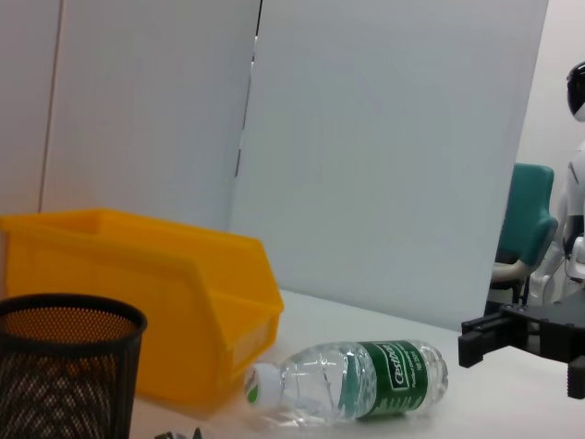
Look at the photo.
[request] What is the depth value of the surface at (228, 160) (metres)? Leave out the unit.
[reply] 0.857
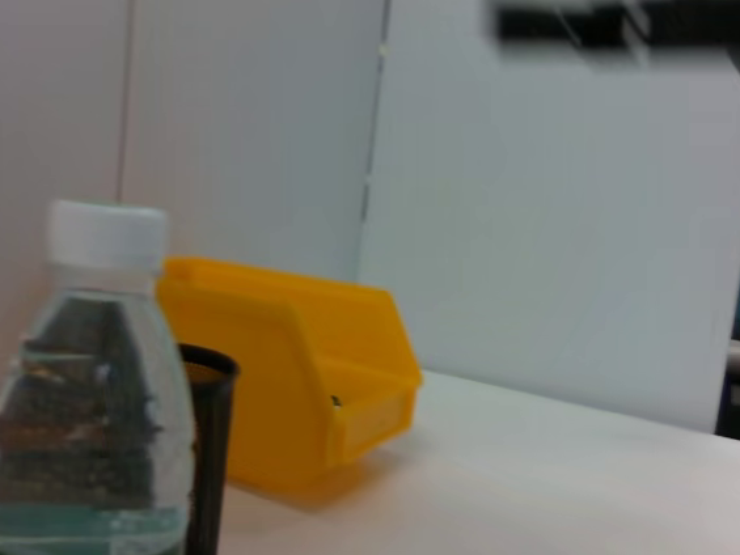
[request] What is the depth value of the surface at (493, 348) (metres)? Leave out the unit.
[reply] 0.890
